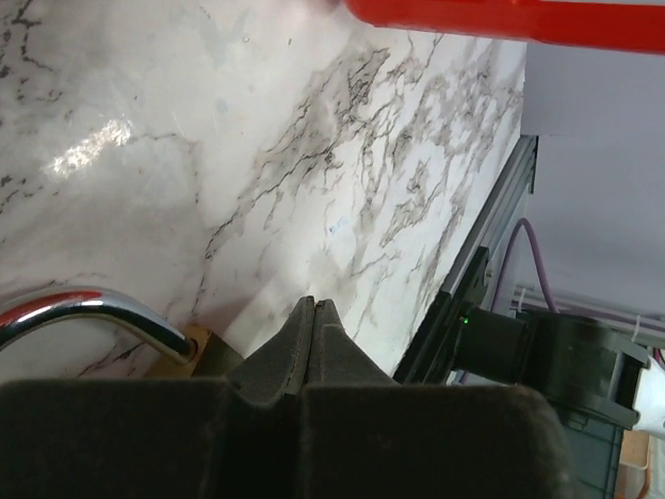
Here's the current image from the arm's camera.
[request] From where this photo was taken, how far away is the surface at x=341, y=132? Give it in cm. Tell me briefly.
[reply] It's 18.2 cm away.
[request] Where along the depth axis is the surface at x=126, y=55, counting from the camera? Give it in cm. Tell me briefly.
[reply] The surface at x=126, y=55 sits about 10.0 cm away.
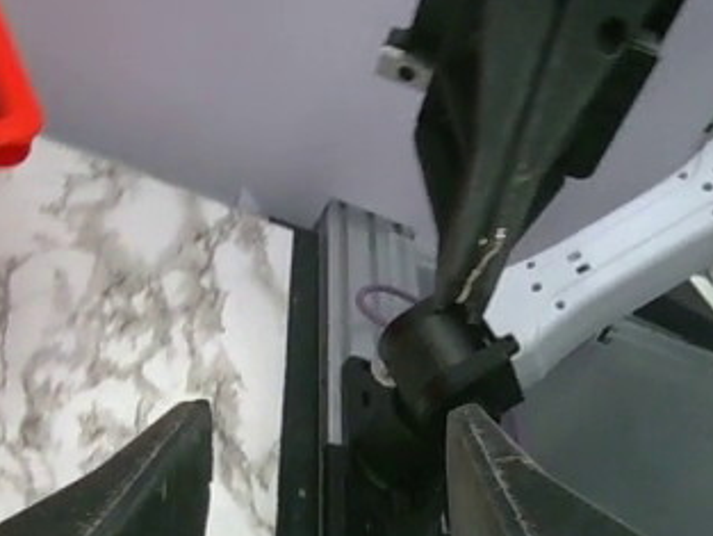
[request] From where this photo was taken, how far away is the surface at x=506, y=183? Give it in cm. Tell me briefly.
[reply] It's 23.5 cm away.
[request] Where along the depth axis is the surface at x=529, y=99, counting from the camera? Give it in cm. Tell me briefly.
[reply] The surface at x=529, y=99 sits about 23.5 cm away.
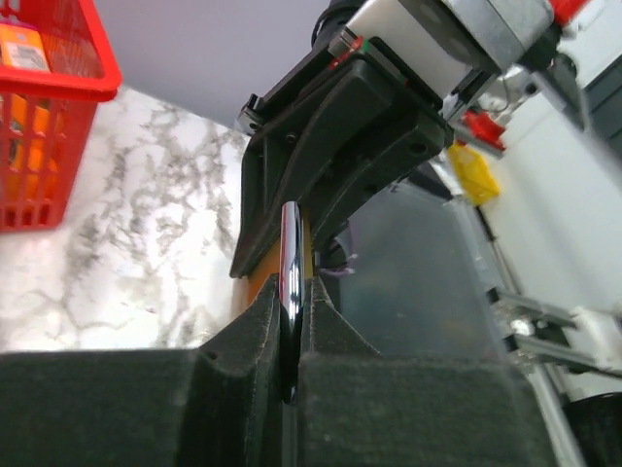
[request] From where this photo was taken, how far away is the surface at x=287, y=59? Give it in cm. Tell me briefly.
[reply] It's 69.3 cm away.
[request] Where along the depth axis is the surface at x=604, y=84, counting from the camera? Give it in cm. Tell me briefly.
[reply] The surface at x=604, y=84 sits about 222.4 cm away.
